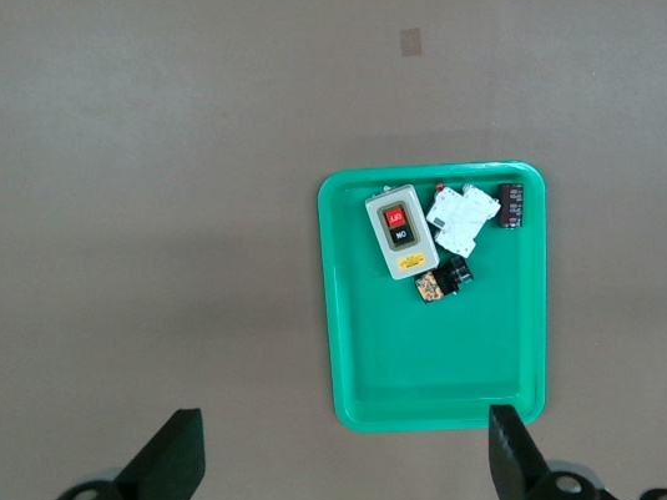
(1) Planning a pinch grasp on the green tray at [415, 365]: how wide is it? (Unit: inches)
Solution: 10.4 inches
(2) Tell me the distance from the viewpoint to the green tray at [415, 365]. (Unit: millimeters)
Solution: 624 millimeters
